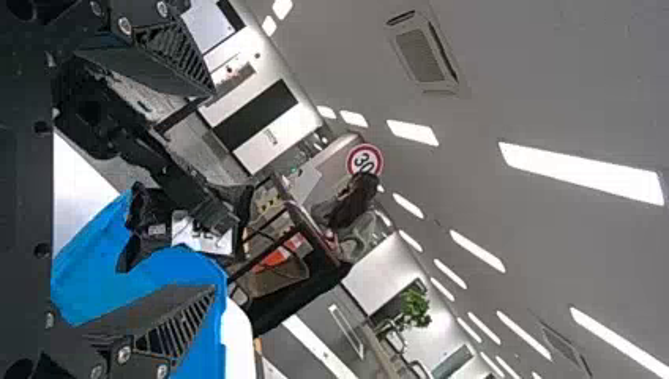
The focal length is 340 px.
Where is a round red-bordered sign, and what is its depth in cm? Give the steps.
Pixel: (365, 157)
Edge pixels: (347, 159), (382, 159)
Apparent size = 382 - 347 = 35 px
True size ≈ 38.7 cm
Depth = focal length · true size / apparent size = 340 · 38.7 / 35 = 375.9 cm
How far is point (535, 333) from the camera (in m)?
4.983
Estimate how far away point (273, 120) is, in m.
7.248
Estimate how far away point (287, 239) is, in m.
1.763
